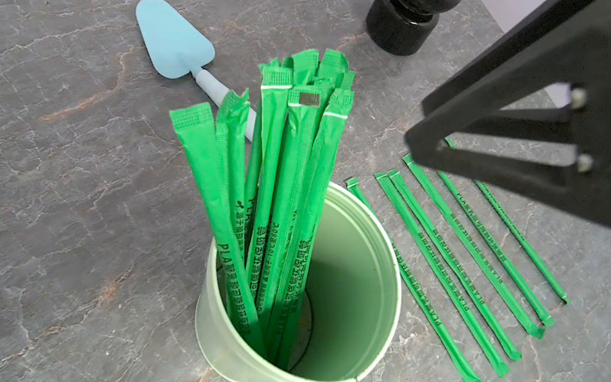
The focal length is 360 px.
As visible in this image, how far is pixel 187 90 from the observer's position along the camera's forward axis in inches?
15.59

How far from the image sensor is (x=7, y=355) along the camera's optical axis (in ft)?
0.817

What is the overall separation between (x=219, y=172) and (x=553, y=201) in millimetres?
124

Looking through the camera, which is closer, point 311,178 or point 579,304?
point 311,178

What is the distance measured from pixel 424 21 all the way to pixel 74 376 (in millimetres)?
542

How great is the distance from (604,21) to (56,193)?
1.202ft

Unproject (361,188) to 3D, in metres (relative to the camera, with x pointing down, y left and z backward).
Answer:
(-0.001, -0.063, -0.415)

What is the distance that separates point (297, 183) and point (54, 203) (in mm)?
261

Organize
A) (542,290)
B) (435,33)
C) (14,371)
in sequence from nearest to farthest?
(14,371), (542,290), (435,33)

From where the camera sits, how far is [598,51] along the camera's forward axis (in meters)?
0.103

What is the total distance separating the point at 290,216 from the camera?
16.5cm

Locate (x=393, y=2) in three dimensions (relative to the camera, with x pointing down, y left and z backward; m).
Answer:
(-0.233, -0.115, -0.499)

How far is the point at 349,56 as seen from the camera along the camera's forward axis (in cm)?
50.3

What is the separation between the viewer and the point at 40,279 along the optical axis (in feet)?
0.906

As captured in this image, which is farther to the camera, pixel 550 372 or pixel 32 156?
pixel 550 372

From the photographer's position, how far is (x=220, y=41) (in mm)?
441

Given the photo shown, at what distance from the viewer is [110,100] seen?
361mm

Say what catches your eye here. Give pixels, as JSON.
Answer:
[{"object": "storage container", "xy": [353, 282]}]
